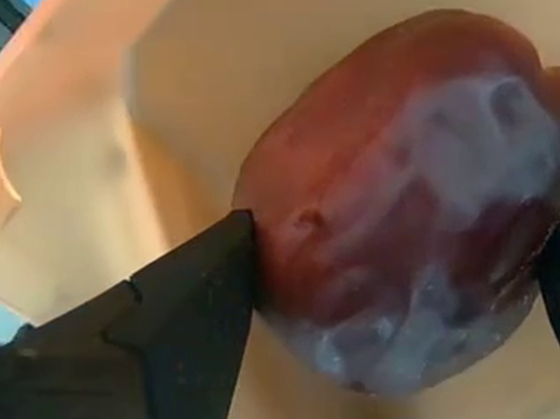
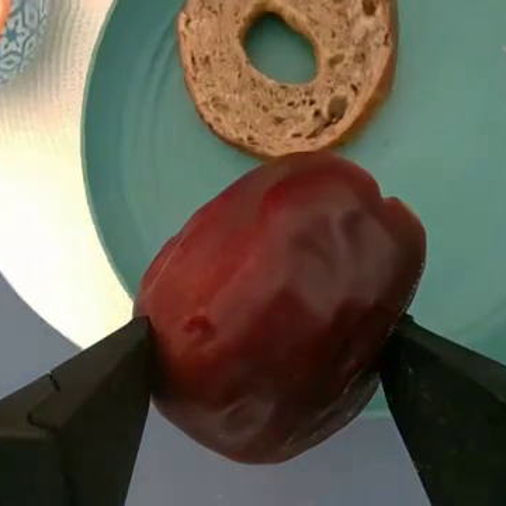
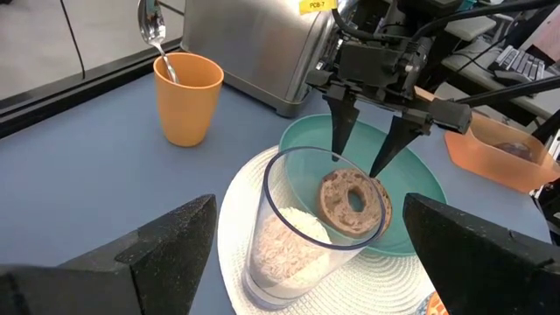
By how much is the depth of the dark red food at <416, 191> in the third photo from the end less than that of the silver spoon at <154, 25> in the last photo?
8.7 in

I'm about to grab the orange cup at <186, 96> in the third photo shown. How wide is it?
2.9 in

